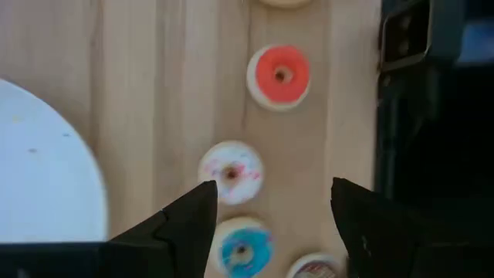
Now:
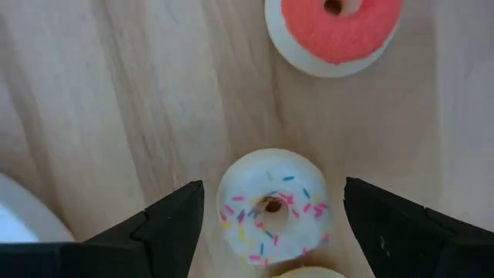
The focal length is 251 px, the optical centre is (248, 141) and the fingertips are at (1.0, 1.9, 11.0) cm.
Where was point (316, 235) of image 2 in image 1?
[251, 190]
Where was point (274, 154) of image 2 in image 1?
[237, 143]
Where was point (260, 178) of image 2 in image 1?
[228, 154]
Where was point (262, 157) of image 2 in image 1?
[231, 144]
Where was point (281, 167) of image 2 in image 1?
[240, 151]
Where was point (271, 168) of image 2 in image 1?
[234, 150]
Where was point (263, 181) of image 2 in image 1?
[229, 155]
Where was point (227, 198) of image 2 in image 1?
[207, 161]
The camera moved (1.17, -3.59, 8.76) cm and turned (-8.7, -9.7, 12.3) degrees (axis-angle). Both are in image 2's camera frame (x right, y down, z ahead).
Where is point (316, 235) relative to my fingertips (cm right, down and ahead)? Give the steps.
Match in image 1: (251, 190)
Lens distortion: small
With the camera's turn undone = (251, 190) rotated by (8.7, 9.7, -12.3) degrees = (300, 146)
Shift in y = 146 - 235 = -89 px
Pixels from centre = 146 - 141 = 5 px
Depth = (focal length · move down - pixels from centre · move ahead) / shift = (251 · (-3.59) - 5 · 8.76) / (-89) = (-901.09 - 43.8) / (-89) = -944.89 / (-89) = 10.6 cm
Right of the camera = (x - centre x) · depth / focal length = (316 - 248) · 10.6 / 251 = 2.9 cm
Down from the camera = (y - centre y) · depth / focal length = (235 - 141) · 10.6 / 251 = 4.0 cm
Offset = (right, down, depth) - fingertips = (2.9, 4.0, 10.6) - (1.0, 1.9, 11.0) = (1.9, 2.1, -0.4) cm
Between the fingers? no
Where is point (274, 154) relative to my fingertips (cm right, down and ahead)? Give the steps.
Match in image 1: (237, 143)
Lens distortion: small
With the camera's turn undone = (237, 143) rotated by (8.7, 9.7, -12.3) degrees = (276, 102)
Shift in y = 102 - 154 = -52 px
Pixels from centre = 102 - 141 = -39 px
Depth = (focal length · move down - pixels from centre · move ahead) / shift = (251 · (-3.59) - (-39) · 8.76) / (-52) = (-901.09 - (-341.64)) / (-52) = -559.45 / (-52) = 10.8 cm
Right of the camera = (x - centre x) · depth / focal length = (274 - 248) · 10.8 / 251 = 1.1 cm
Down from the camera = (y - centre y) · depth / focal length = (154 - 141) · 10.8 / 251 = 0.6 cm
Offset = (right, down, depth) - fingertips = (1.1, 0.6, 10.8) - (1.0, 1.9, 11.0) = (0.1, -1.3, -0.2) cm
Between the fingers? maybe
